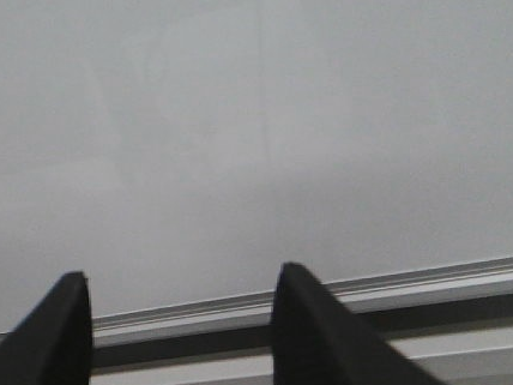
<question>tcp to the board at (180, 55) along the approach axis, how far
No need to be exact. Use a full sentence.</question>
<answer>The fingertips would draw level with the board at (180, 55) after a forward move of 7 in.</answer>
